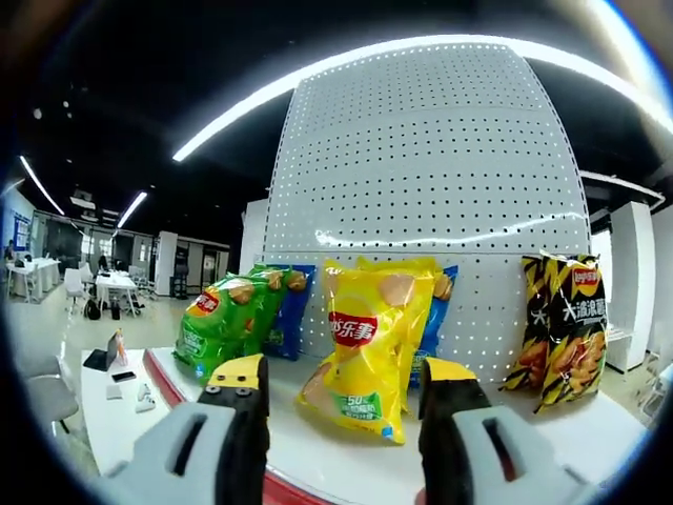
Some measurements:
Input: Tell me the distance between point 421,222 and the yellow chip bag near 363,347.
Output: Measured in 3D, the distance from point 421,222 to the yellow chip bag near 363,347 is 25.6 centimetres.
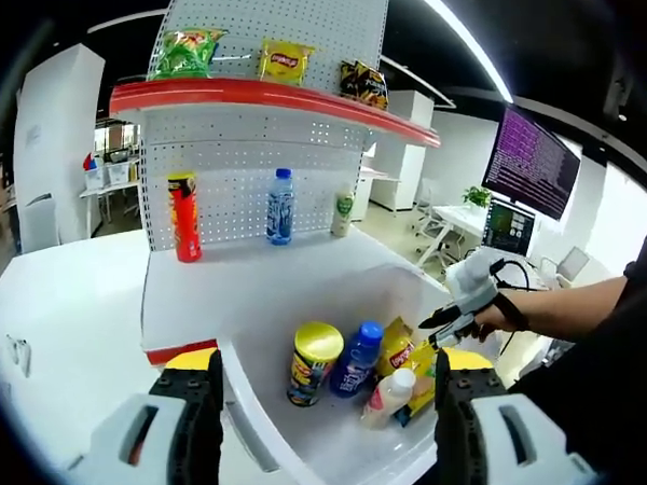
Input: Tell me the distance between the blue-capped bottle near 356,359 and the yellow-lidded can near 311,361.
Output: Measured in 3D, the distance from the blue-capped bottle near 356,359 to the yellow-lidded can near 311,361 is 9.4 centimetres.
